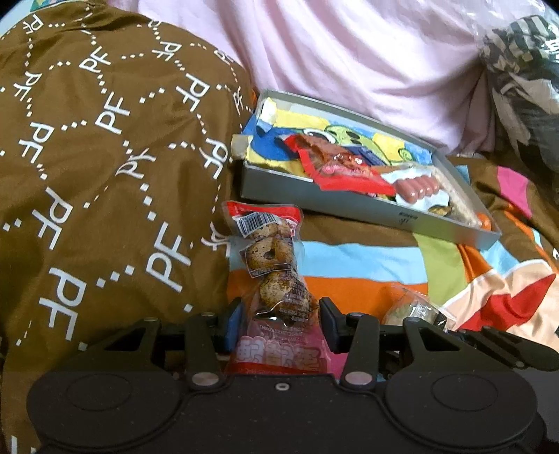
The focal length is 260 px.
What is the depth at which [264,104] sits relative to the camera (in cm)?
36.0

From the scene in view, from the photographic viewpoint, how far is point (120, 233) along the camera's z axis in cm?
12.4

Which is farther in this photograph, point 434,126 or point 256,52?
point 434,126

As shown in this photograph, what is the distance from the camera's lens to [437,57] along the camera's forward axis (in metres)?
0.386

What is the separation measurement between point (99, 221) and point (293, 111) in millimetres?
357

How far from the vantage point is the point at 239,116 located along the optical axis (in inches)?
9.71

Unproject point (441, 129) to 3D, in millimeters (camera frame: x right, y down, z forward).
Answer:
(342, -240, 452)

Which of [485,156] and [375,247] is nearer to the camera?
[375,247]

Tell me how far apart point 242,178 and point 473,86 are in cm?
66.5

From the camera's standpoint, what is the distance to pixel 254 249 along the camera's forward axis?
157 mm

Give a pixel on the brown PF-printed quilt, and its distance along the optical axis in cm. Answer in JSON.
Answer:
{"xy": [104, 182], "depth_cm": 13.9}

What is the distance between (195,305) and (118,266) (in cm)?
4.9

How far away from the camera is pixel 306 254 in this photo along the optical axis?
216mm

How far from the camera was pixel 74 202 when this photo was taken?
5.08 inches

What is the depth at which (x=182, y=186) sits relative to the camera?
0.154 metres

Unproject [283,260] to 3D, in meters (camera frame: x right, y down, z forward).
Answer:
(0.000, 0.012, 0.154)

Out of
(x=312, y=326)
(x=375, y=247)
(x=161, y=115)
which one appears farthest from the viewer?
(x=375, y=247)

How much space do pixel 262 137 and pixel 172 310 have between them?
237 millimetres
